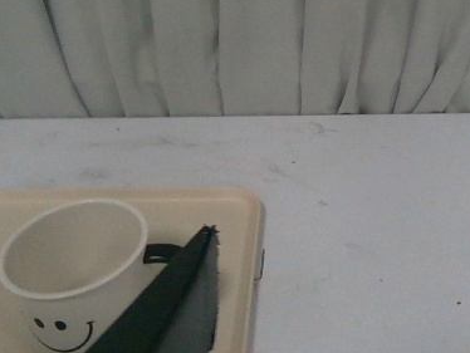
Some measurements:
(1) Along the gripper frame's vertical axis, how far is the mug @ [72, 266] from where the gripper points? Use millimetres.
Solution: Approximately 214 millimetres down.
(2) Please say if the mug @ [72, 266] is on the left or right of the tool.
Solution: Confirmed: left.
(3) How far is the mug @ [72, 266] from me, looking through this camera? Use millimetres.
Solution: 374 millimetres, roughly.
